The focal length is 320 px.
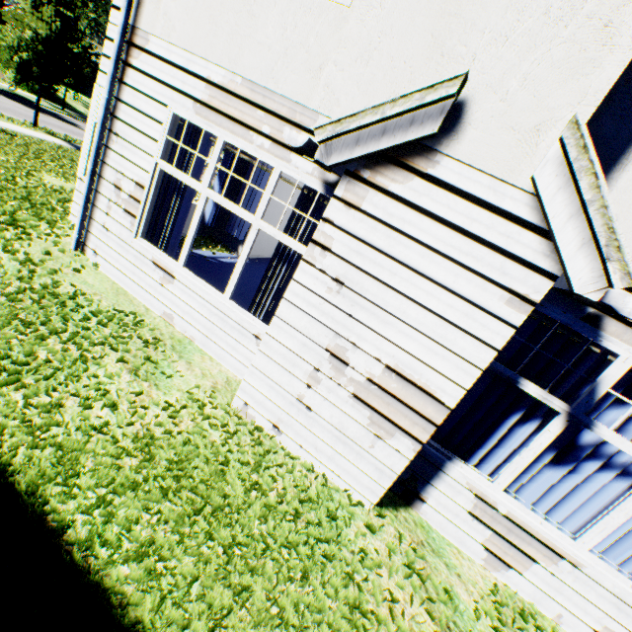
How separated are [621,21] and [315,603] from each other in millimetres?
4570

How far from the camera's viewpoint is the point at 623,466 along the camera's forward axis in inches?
127

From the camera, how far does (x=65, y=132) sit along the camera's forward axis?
20.5 m

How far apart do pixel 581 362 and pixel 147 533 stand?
430cm

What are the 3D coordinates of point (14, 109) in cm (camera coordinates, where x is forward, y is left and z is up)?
(1944, 1856, 1273)

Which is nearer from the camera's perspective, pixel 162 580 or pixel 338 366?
pixel 162 580

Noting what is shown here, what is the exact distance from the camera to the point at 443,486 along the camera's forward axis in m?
3.71

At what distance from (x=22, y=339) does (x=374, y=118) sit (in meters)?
4.07

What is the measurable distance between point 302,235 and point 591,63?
9.70 ft

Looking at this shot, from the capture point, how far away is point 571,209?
230cm

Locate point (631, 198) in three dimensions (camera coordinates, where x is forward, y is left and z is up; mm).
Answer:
(2686, -2681, 994)

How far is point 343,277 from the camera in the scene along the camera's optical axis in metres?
3.14

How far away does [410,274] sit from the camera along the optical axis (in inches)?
114

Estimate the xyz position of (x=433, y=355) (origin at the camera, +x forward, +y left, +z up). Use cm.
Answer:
(293, -109, -37)

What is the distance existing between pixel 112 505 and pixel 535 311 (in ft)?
14.2

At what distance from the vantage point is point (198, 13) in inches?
154

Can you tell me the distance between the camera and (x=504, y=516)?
351cm

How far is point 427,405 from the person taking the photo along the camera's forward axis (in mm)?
3027

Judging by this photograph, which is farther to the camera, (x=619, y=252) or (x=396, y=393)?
(x=396, y=393)

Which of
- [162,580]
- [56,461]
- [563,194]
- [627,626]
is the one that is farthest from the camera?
[627,626]

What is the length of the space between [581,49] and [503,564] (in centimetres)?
490

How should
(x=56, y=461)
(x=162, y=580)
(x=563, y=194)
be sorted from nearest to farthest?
(x=162, y=580)
(x=563, y=194)
(x=56, y=461)

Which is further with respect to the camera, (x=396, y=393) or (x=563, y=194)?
(x=396, y=393)
